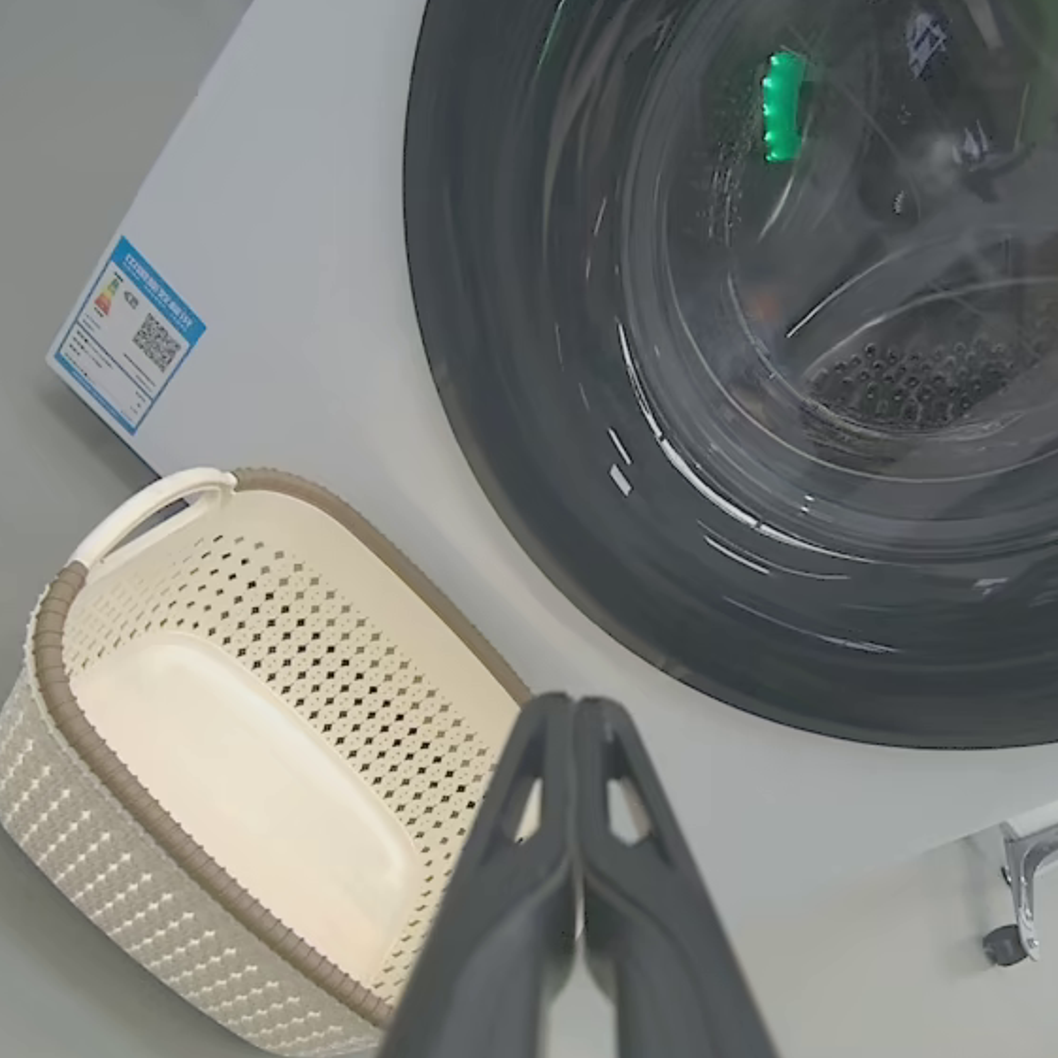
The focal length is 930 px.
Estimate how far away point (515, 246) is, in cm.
38.8
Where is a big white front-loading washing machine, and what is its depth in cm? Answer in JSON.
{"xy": [915, 289], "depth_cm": 37.3}
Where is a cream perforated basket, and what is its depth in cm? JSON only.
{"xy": [263, 704], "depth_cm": 52.2}
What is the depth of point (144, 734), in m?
0.48
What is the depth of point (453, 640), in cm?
49.6
